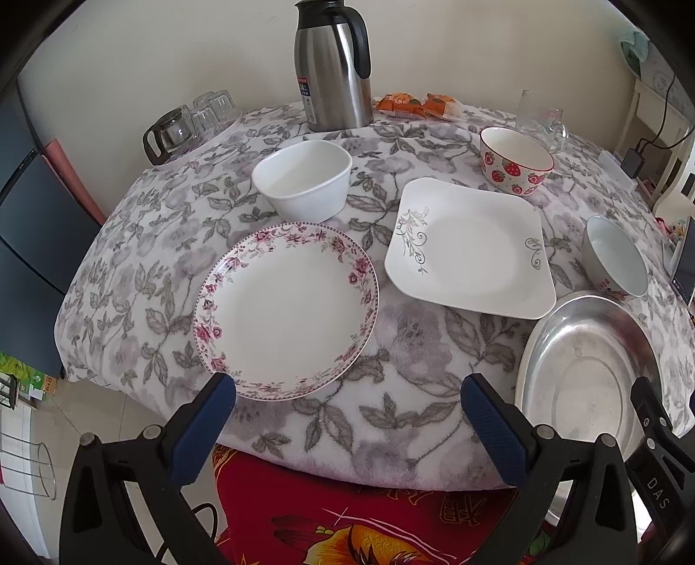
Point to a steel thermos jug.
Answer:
[332, 65]

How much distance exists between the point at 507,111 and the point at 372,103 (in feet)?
1.172

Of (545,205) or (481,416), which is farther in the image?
(545,205)

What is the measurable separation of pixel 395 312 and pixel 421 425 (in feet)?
0.338

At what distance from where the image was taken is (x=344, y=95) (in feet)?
1.149

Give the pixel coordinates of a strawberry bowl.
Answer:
(515, 159)

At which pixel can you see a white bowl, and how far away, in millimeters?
(304, 178), 333 millimeters

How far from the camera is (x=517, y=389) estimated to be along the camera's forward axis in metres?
0.162

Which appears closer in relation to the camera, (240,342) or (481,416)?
(481,416)

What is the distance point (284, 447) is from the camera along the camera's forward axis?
0.630ft

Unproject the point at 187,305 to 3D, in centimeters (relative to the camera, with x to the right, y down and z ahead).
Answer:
(-18.5, 0.7, 27.3)

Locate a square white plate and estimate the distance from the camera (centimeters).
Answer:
[469,248], 25.6 centimeters

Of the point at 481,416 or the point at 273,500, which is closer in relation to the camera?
the point at 481,416

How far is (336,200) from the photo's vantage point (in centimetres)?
28.5

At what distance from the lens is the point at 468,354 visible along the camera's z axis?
0.211m

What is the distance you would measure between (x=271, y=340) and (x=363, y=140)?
1.097 ft

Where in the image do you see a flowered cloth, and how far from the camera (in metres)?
(391, 378), 0.212 metres

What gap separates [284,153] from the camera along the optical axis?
0.296 metres

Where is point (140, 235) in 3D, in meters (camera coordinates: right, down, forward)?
(-0.367, -0.113, 0.360)

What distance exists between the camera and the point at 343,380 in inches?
8.51

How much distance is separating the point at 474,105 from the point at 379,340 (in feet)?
2.095

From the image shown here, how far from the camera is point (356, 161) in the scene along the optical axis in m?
0.358
